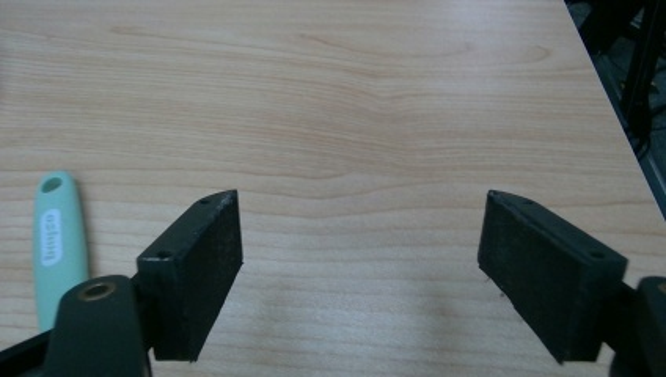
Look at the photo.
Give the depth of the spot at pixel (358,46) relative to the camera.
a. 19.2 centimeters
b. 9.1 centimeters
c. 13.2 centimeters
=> a.
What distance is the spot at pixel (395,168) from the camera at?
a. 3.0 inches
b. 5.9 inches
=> b.
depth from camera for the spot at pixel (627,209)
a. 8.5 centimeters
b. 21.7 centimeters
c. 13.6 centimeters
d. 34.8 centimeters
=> c.
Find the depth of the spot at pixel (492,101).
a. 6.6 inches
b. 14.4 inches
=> a.
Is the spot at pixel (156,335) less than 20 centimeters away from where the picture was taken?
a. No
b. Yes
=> b.
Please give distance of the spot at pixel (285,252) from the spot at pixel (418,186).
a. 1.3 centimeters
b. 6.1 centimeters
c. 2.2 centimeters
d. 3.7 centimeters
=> b.
